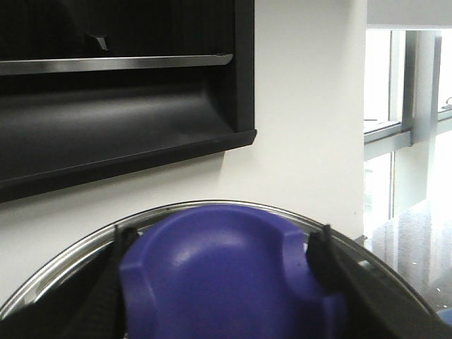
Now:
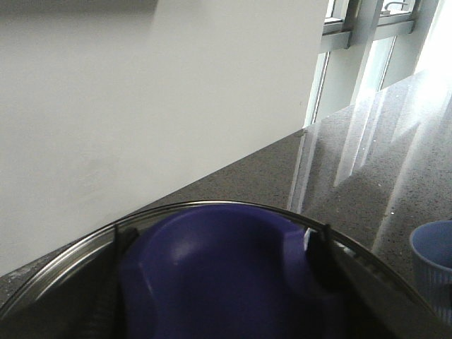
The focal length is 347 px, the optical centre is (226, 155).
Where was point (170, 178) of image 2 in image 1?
hidden
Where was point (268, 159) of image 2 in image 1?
hidden
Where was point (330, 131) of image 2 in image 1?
[390, 235]
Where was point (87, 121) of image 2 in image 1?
hidden
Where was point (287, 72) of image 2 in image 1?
[334, 188]
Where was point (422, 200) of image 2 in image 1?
out of view
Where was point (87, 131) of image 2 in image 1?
hidden
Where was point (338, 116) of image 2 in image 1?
[400, 219]
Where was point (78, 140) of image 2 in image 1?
hidden
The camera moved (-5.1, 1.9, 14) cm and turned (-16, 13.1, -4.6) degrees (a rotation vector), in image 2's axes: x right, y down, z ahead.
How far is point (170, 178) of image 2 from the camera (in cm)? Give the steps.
Same point in image 1: hidden, so can't triangulate
Estimated depth ≈ 51.2 cm
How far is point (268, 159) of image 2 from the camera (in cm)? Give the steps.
Same point in image 1: hidden, so can't triangulate
Estimated depth ≈ 64.6 cm
